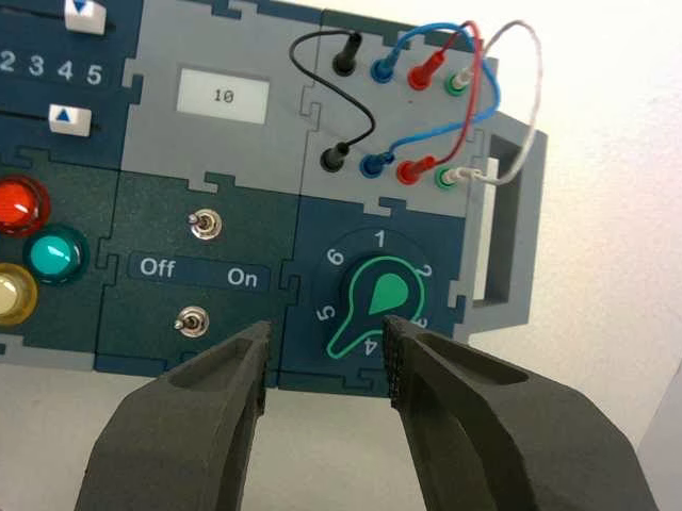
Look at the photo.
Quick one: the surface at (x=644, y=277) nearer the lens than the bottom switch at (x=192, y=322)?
no
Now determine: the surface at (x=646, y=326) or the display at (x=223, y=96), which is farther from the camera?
The more distant is the surface at (x=646, y=326).
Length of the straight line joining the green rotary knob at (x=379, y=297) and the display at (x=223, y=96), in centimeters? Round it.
Just about 14 centimeters.
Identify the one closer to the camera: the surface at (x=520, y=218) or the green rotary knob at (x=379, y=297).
Going with the green rotary knob at (x=379, y=297).
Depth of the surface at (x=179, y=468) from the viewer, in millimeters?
It's 66 millimeters away.
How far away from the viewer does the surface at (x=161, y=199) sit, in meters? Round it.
Roughly 0.24 meters from the viewpoint.
